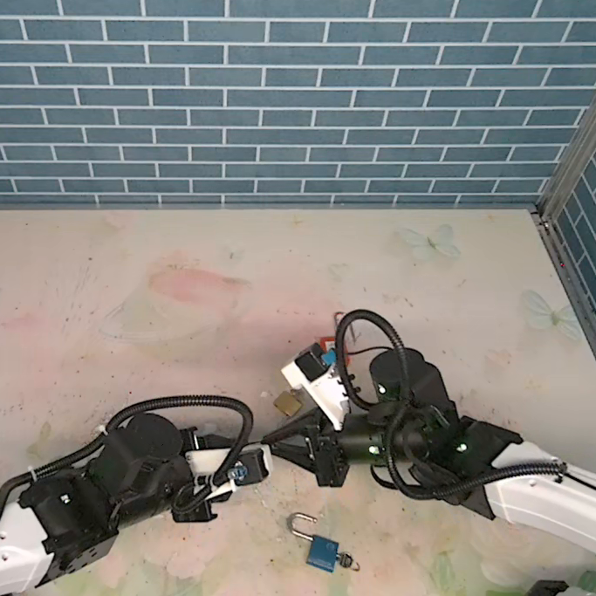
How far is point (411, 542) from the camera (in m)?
0.85
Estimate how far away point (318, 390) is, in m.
0.72
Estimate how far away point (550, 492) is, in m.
0.55
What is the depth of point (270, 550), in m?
0.84
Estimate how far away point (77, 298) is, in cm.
110.8
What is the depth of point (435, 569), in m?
0.83
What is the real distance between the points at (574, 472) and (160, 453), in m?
0.36
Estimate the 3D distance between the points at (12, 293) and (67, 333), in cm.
13.0
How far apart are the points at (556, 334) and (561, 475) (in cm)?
58.2
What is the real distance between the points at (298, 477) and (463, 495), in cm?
32.4
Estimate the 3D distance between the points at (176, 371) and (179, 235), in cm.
28.7
